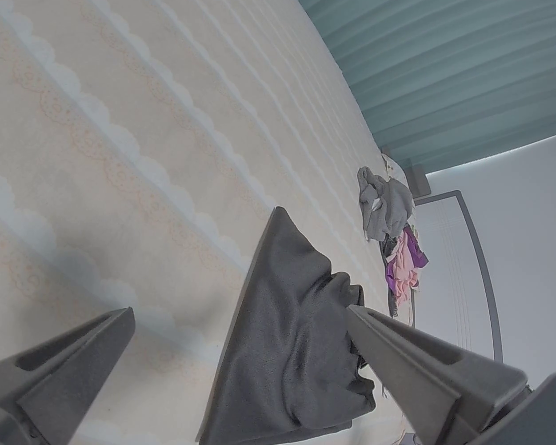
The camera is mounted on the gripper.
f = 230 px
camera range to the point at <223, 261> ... 179 millimeters
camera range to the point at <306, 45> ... 588 millimeters
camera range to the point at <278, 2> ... 507 millimeters
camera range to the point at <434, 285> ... 1167 millimeters
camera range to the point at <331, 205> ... 399 millimeters
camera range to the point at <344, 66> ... 1307 millimeters
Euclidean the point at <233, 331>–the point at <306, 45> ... 759 millimeters
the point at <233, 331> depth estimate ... 171 millimeters
